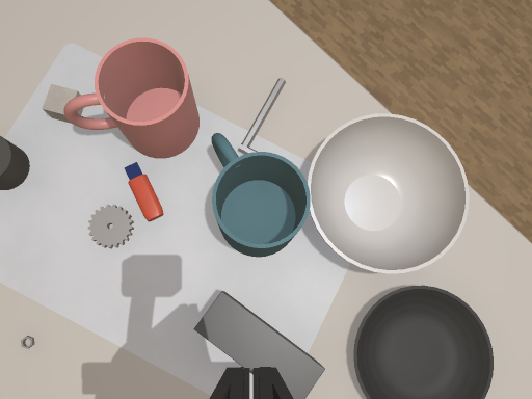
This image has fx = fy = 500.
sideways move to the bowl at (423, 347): 15.4 centimetres to the right
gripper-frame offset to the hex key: 0.9 centimetres to the right, then 3.4 centimetres up, then 38.2 centimetres forward
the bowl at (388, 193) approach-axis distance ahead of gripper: 35.5 centimetres
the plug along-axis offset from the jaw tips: 34.5 centimetres
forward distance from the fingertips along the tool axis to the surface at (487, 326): 30.8 centimetres
